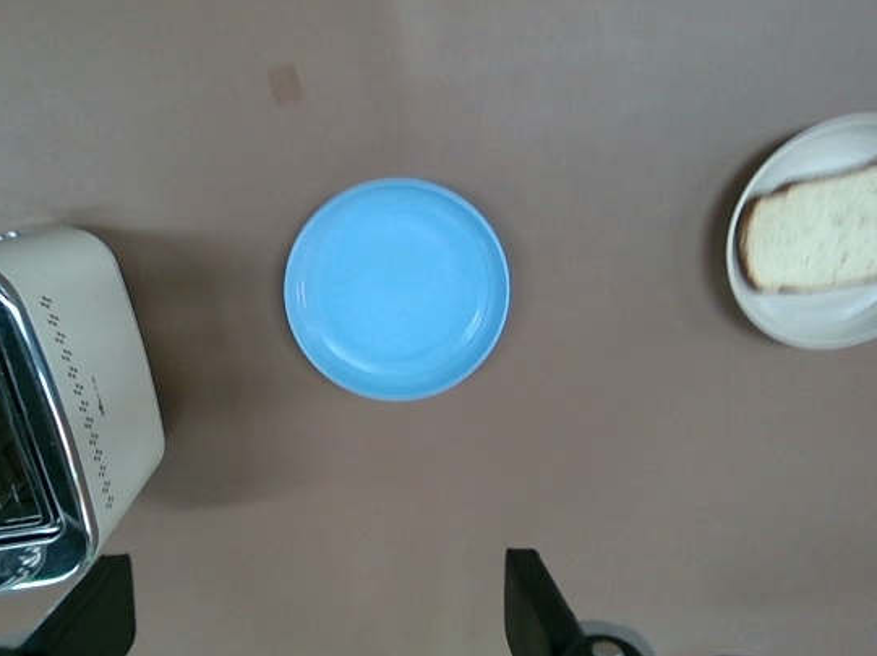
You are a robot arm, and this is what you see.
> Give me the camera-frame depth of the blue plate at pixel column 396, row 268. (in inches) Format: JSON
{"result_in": 22.1}
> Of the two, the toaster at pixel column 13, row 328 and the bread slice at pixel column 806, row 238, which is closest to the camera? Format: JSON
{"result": "toaster"}
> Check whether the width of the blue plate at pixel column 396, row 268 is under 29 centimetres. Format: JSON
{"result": true}
